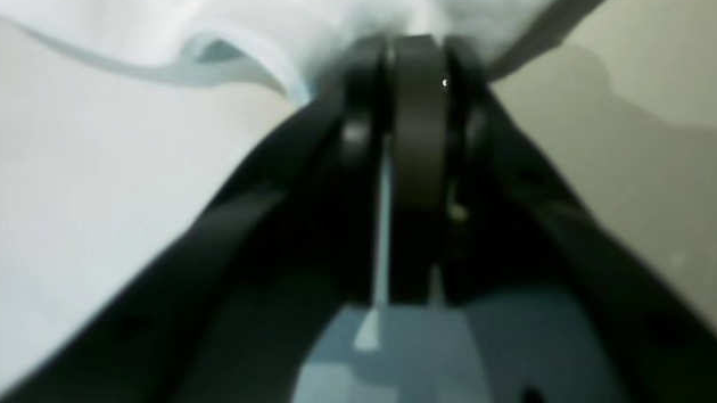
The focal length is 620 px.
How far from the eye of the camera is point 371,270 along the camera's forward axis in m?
0.101

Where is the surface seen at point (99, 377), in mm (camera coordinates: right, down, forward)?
(-23, 15, 60)

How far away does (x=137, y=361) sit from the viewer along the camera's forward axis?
2.39 inches

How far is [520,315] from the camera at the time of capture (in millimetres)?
80

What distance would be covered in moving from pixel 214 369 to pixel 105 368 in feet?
0.034

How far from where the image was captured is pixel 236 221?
7.7 cm

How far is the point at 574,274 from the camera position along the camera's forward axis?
6.7cm

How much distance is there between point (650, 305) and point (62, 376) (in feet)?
0.187

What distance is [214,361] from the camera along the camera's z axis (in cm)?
6.6

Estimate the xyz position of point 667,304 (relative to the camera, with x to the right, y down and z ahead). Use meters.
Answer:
(0.032, 0.011, 0.063)

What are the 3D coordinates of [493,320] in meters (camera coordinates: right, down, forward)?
(0.020, 0.017, 0.091)

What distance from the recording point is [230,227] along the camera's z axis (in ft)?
0.250

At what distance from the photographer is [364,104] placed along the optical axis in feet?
0.304

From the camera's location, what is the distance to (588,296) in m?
0.064
